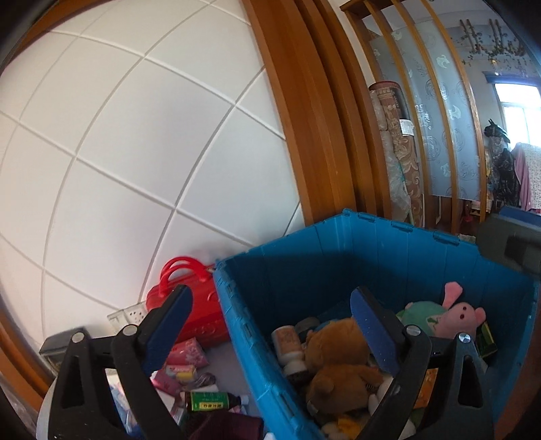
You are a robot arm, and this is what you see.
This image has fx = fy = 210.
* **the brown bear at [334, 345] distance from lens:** 28 centimeters.
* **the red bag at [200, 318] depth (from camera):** 53 centimeters.
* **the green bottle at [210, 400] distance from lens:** 33 centimeters.
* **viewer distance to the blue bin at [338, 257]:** 60 centimeters.
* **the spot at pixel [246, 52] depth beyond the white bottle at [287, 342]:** 26 centimeters.
